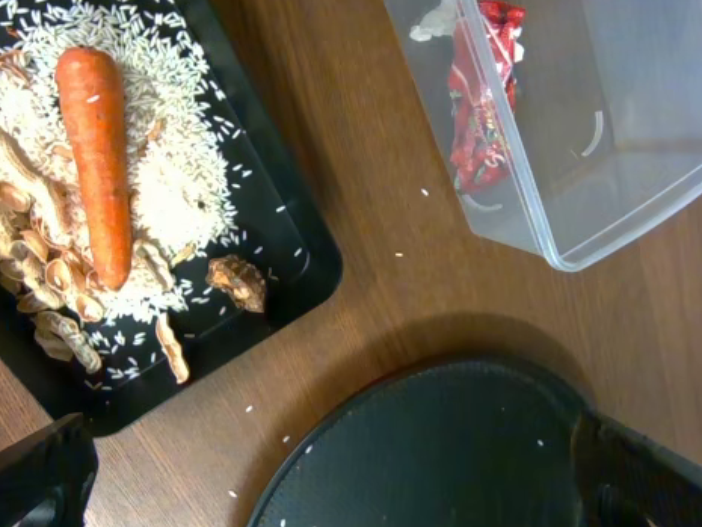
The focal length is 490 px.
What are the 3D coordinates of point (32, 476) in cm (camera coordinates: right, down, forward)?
(-5.0, 3.3, 7.5)

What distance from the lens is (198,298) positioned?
0.312 metres

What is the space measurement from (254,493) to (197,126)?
260 mm

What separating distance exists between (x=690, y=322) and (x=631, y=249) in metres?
0.125

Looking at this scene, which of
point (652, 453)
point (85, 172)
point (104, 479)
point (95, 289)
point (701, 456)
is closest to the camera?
point (652, 453)

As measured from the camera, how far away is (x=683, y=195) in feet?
1.067

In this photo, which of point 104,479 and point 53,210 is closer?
point 53,210

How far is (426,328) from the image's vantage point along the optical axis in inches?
15.20

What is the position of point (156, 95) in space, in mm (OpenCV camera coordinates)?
(-113, -97, 280)

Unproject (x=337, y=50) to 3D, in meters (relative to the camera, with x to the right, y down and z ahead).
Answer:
(-0.009, -0.140, 0.323)

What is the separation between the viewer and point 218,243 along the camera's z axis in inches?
12.25

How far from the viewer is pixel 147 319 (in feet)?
0.991

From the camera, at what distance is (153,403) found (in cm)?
29.4

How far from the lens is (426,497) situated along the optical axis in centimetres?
41.2

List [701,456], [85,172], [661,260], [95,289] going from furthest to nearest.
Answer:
[701,456]
[661,260]
[95,289]
[85,172]

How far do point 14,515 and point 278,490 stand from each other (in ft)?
1.019

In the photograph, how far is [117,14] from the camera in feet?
0.876

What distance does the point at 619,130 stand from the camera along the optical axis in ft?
1.354

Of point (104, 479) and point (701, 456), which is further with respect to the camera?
point (701, 456)

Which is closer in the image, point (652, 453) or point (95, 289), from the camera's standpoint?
point (652, 453)

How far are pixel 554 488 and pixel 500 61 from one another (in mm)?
388

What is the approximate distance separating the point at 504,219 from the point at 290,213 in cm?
14.0

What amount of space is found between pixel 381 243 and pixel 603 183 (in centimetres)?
19.7
